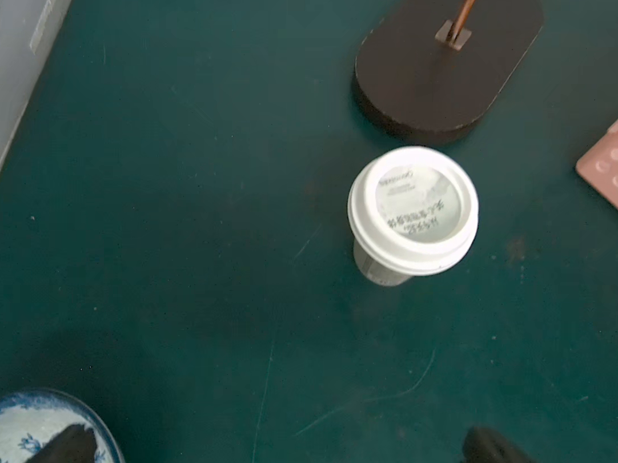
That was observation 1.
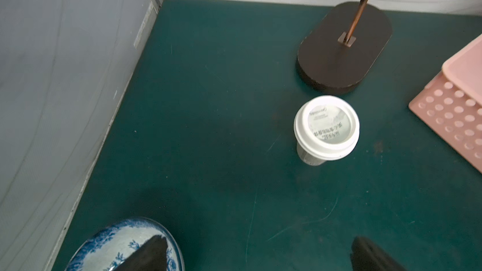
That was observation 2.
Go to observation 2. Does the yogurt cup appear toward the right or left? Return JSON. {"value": "right"}
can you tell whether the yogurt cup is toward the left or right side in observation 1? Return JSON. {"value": "right"}
